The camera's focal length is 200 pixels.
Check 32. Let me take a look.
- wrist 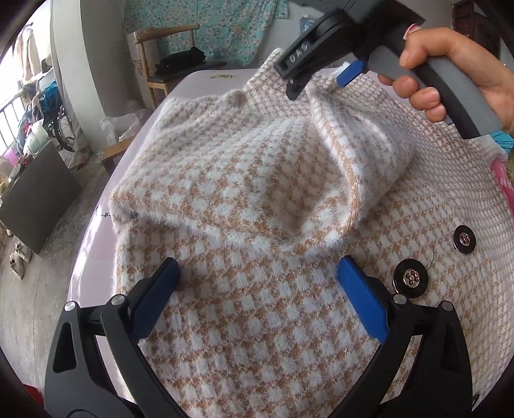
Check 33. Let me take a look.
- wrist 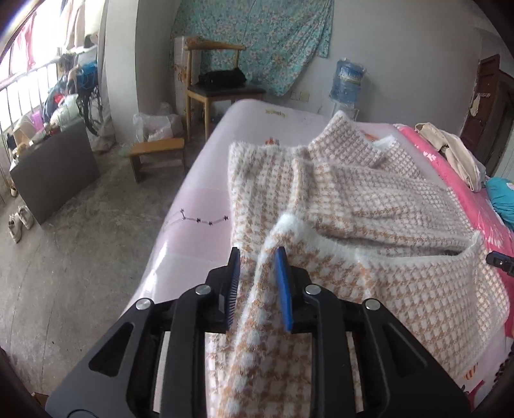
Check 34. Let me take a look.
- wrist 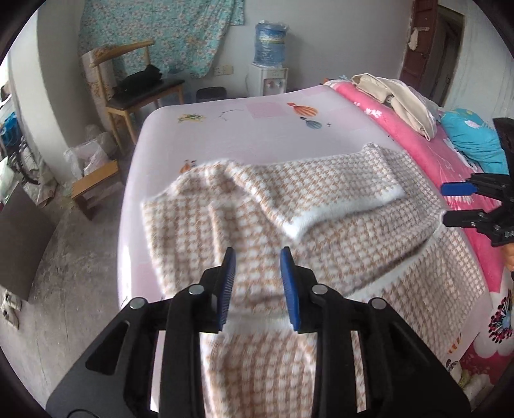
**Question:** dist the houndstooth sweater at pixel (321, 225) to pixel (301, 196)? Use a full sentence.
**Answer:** The 3D distance between the houndstooth sweater at pixel (321, 225) and pixel (301, 196) comes to 4.2 cm.

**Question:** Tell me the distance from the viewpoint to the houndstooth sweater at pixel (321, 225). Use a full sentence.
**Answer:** Relative to the camera, the houndstooth sweater at pixel (321, 225) sits at a depth of 21.1 cm.

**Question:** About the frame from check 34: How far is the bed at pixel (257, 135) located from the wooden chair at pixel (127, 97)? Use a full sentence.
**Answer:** Measured in 3D, the distance from the bed at pixel (257, 135) to the wooden chair at pixel (127, 97) is 90.2 cm.

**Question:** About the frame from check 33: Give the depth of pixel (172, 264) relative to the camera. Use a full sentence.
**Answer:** Relative to the camera, pixel (172, 264) sits at a depth of 16.6 cm.

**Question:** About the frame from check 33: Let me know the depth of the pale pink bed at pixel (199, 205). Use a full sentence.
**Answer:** The pale pink bed at pixel (199, 205) appears at a camera distance of 22.0 cm.

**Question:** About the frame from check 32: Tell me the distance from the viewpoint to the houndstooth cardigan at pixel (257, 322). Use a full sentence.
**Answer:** The distance from the camera to the houndstooth cardigan at pixel (257, 322) comes out to 8.7 cm.

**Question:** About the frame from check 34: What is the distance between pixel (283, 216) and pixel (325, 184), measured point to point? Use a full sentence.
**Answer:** A straight line from pixel (283, 216) to pixel (325, 184) would be 7.7 cm long.

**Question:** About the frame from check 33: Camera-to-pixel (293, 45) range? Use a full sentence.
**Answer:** From where the picture was taken, pixel (293, 45) is about 125.2 cm away.

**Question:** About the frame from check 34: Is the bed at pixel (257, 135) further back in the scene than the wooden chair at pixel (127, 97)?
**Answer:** No

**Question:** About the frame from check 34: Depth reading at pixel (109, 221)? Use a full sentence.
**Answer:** The estimated depth of pixel (109, 221) from the camera is 77.5 cm.

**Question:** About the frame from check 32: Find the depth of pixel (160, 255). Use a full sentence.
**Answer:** Along the camera's viewing axis, pixel (160, 255) is 11.2 cm out.

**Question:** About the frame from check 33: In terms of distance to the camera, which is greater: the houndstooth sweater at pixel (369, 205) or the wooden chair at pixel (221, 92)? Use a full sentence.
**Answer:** Comparing the houndstooth sweater at pixel (369, 205) with the wooden chair at pixel (221, 92), the object at greater depth is the wooden chair.

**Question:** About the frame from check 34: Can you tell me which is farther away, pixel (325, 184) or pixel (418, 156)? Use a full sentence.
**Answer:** Of pixel (325, 184) and pixel (418, 156), the one with the larger depth is pixel (418, 156).

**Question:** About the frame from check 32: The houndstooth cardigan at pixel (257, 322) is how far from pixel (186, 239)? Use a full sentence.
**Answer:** The 3D distance between pixel (186, 239) and the houndstooth cardigan at pixel (257, 322) comes to 6.8 cm.

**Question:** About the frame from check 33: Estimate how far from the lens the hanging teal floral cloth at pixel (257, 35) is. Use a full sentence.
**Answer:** Along the camera's viewing axis, the hanging teal floral cloth at pixel (257, 35) is 118.8 cm out.

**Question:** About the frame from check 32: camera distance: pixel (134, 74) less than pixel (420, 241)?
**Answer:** No

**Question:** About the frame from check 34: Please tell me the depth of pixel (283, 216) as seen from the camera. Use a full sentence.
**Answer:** The depth at pixel (283, 216) is 20.9 cm.

